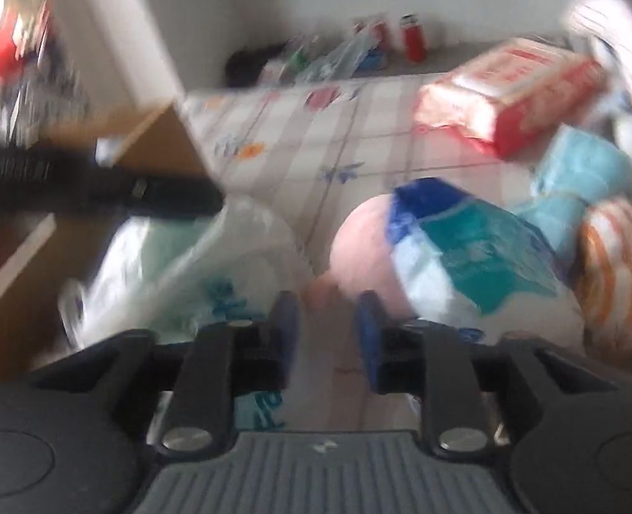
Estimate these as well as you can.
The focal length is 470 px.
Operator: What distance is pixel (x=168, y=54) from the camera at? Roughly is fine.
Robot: Somewhere near 162 centimetres.
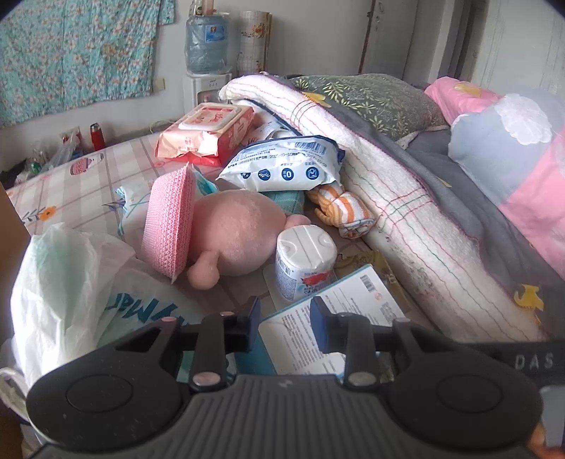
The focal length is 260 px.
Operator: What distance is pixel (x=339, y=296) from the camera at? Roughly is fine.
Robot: Somewhere near 20 centimetres.
